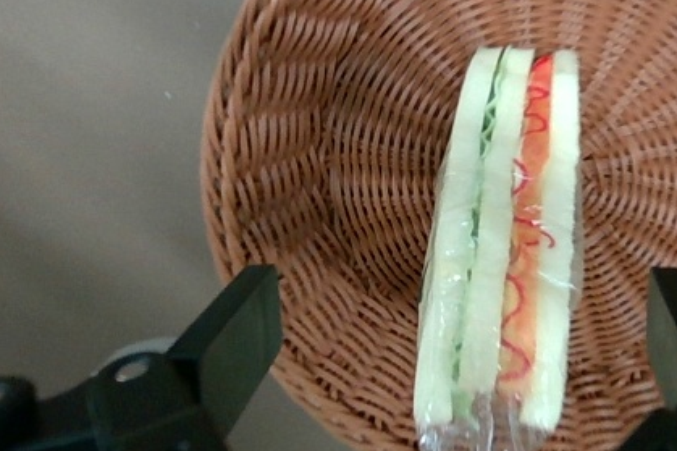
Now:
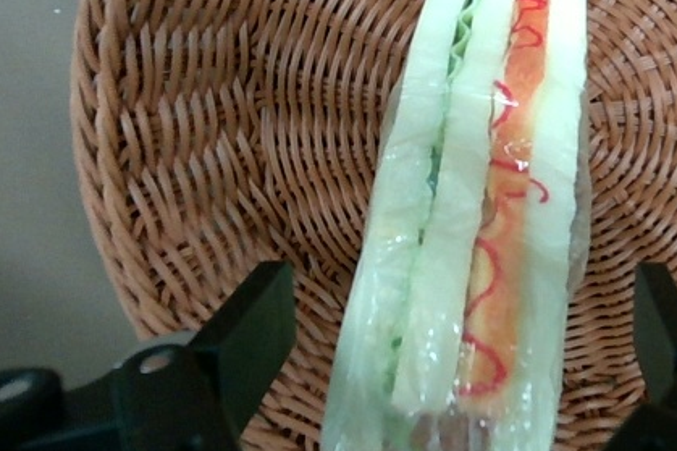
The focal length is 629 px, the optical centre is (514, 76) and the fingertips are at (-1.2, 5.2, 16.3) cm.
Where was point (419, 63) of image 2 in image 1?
[459, 147]
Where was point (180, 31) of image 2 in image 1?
[275, 117]
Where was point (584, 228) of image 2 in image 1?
[579, 264]
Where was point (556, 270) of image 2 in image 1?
[561, 296]
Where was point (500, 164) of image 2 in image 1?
[520, 220]
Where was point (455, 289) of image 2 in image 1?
[494, 311]
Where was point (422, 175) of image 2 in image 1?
[467, 232]
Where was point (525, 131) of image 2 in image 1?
[537, 198]
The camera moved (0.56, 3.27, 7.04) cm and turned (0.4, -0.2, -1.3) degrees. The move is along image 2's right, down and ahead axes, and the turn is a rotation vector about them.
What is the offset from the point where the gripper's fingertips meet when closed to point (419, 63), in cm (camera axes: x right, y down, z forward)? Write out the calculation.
Same point in image 1: (459, 147)
Lens distortion: small
With the camera's turn undone = (459, 147) rotated by (-0.4, 0.2, 1.3) degrees = (460, 150)
Parallax in y = 150 - 63 = 87 px
Pixels from centre = 150 - 76 = 74 px
Depth = (focal length * move down - pixels from centre * move ahead) / parallax = (629 * 3.27 - 74 * 7.04) / 87 = (2056.83 - 520.96) / 87 = 1535.87 / 87 = 17.7 cm
Right of the camera = (x - centre x) * depth / focal length = (419 - 514) * 17.7 / 629 = -2.7 cm
Down from the camera = (y - centre y) * depth / focal length = (63 - 76) * 17.7 / 629 = -0.4 cm
From the fingertips = (right, down, depth) - fingertips = (-2.7, -0.4, 17.7) - (-1.2, 5.2, 16.3) = (-1.5, -5.6, 1.4) cm
Between the fingers? no
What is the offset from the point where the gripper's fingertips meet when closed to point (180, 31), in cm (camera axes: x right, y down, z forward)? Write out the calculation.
Same point in image 1: (275, 117)
Lens distortion: small
With the camera's turn undone = (275, 117) rotated by (-0.4, 0.2, 1.3) degrees = (276, 116)
Parallax in x = 276 - 180 = 96 px
Pixels from centre = 276 - 514 = -238 px
Depth = (focal length * move right - pixels from centre * move ahead) / parallax = (629 * 0.56 - (-238) * 7.04) / 96 = (352.24 - (-1675.52)) / 96 = 2027.76 / 96 = 21.1 cm
Right of the camera = (x - centre x) * depth / focal length = (180 - 514) * 21.1 / 629 = -11.2 cm
Down from the camera = (y - centre y) * depth / focal length = (31 - 76) * 21.1 / 629 = -1.5 cm
From the fingertips = (right, down, depth) - fingertips = (-11.2, -1.5, 21.1) - (-1.2, 5.2, 16.3) = (-10.0, -6.7, 4.8) cm
Between the fingers? no
